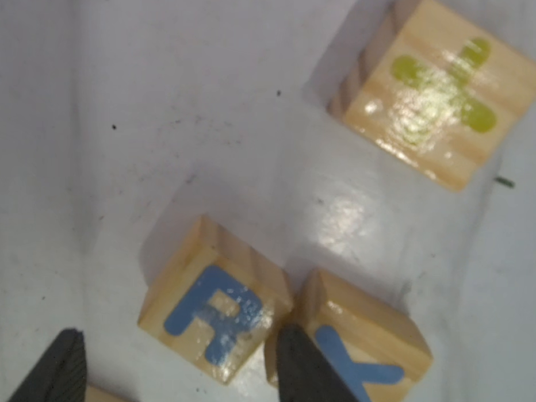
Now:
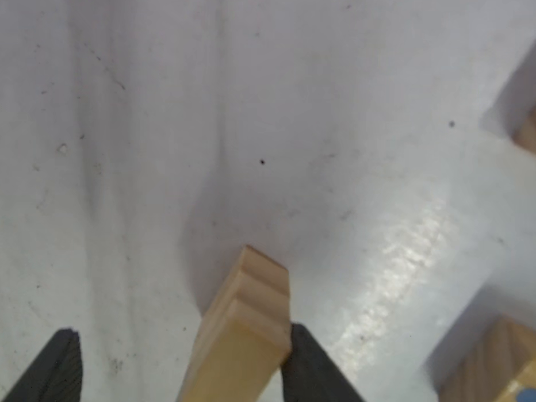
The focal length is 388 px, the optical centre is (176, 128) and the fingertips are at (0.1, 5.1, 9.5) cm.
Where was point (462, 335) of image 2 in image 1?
[288, 288]
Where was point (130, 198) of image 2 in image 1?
out of view
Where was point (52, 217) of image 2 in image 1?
out of view
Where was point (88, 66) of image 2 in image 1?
out of view
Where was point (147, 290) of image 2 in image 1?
[5, 260]
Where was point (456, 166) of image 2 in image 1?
[283, 133]
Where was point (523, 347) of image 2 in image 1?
[324, 290]
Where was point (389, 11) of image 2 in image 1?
out of view
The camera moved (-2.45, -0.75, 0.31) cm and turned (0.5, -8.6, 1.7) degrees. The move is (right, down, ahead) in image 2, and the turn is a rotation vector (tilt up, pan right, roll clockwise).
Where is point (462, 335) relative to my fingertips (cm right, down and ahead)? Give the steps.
Same point in image 1: (288, 288)
Lens distortion: small
With the camera's turn undone = (288, 288) rotated by (-0.5, 8.6, -1.7) degrees = (360, 297)
Parallax in x = 360 - 462 = -102 px
Pixels from centre = 360 - 176 = 184 px
Depth = (focal length * move right - pixels from centre * move ahead) / parallax = (388 * (-2.45) - 184 * 0.31) / (-102) = (-950.6 - 57.04) / (-102) = -1007.64 / (-102) = 9.9 cm
Right of the camera ~ 7.3 cm
Down from the camera ~ 4.9 cm
From the fingertips = (right, down, depth) - fingertips = (7.3, 4.9, 9.9) - (0.1, 5.1, 9.5) = (7.2, -0.2, 0.4) cm
Between the fingers? no
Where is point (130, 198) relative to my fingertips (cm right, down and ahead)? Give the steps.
Same point in image 1: out of view, so can't triangulate
Depth ~ 12.0 cm
Right of the camera ~ -1.4 cm
Down from the camera ~ 2.0 cm
From the fingertips = (right, down, depth) - fingertips = (-1.4, 2.0, 12.0) - (0.1, 5.1, 9.5) = (-1.5, -3.1, 2.5) cm
Between the fingers? no
